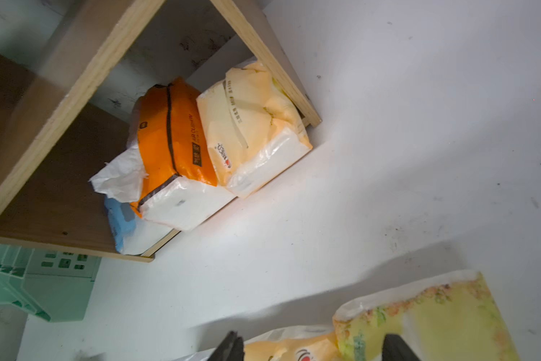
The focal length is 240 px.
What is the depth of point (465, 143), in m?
0.19
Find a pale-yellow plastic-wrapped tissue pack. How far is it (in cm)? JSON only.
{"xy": [256, 137], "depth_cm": 22.3}
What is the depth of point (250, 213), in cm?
28.9
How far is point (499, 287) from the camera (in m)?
0.16
